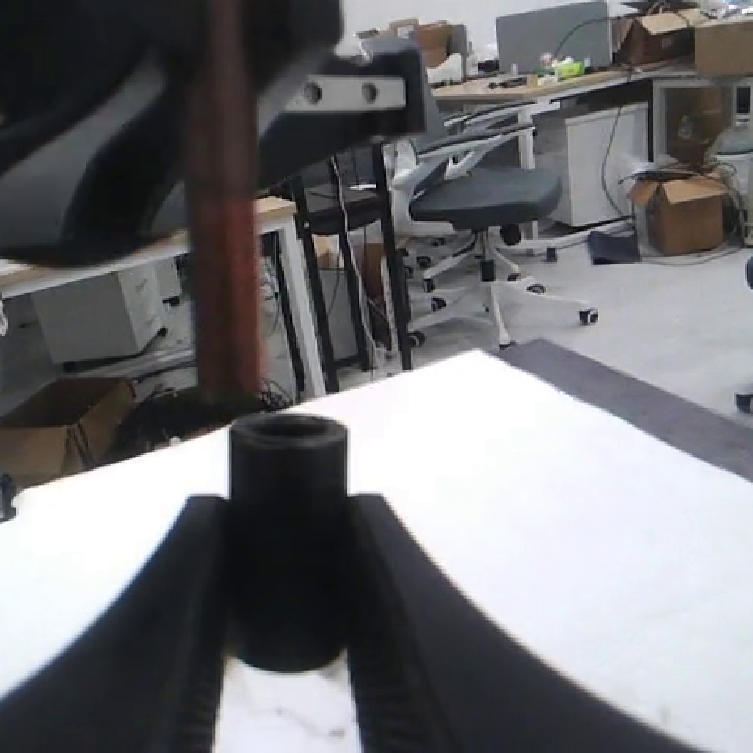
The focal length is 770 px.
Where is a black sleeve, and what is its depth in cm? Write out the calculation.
Location: (287, 542)
Edge pixels: (288, 413), (288, 672)
Span in pixels = 672 − 413 = 259 px
Actual span ≈ 3.6 cm
Depth = focal length × actual span / span in pixels = 770 × 3.6 / 259 = 10.7 cm
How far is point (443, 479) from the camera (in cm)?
62.3
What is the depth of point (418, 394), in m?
0.774
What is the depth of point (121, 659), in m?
0.074
